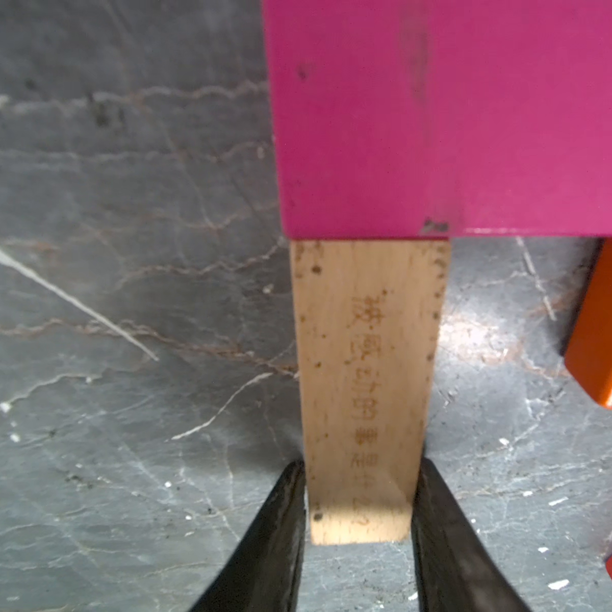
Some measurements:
| the magenta block at 478,117 camera distance (centimeters) | 4.4 |
| grip width for the tan block at 364,372 (centimeters) | 2.4 |
| point-to-point distance the magenta block at 478,117–the tan block at 364,372 (centimeters) | 4.1 |
